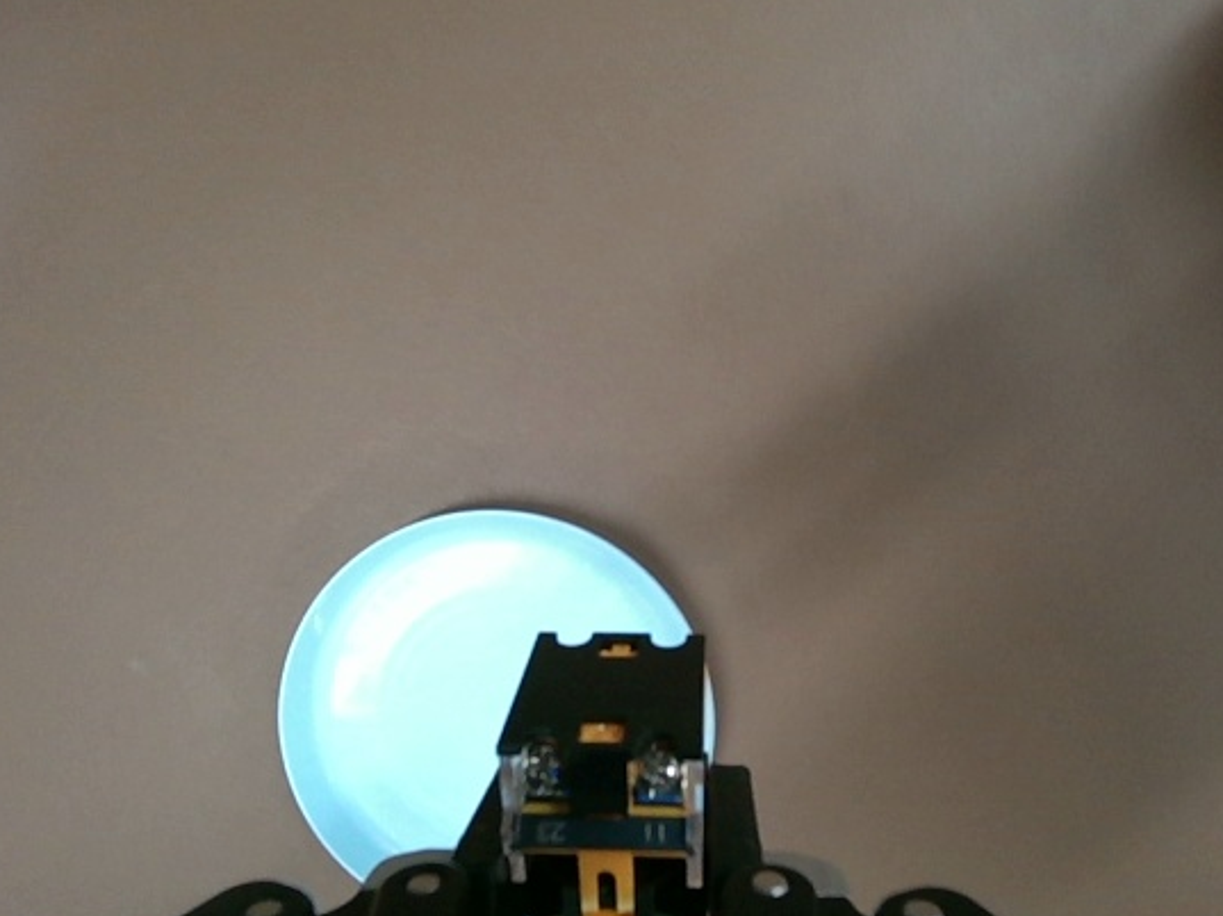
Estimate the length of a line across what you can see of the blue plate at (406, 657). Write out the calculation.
Actual size: about 17.0 cm
Edges: (296, 797), (589, 534)
Size in the image = sqrt((589 - 296)^2 + (797 - 534)^2) = 394 px
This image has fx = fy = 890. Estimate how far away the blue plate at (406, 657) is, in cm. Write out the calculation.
Depth = focal length * actual size / size in the image = 890 * 17.0 / 394 = 38.4 cm
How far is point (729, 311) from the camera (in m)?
0.372
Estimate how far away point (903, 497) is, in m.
0.382
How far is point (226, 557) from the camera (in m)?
0.382
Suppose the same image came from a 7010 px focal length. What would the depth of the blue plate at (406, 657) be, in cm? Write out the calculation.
Depth = focal length * actual size / size in the image = 7010 * 17.0 / 394 = 302.5 cm
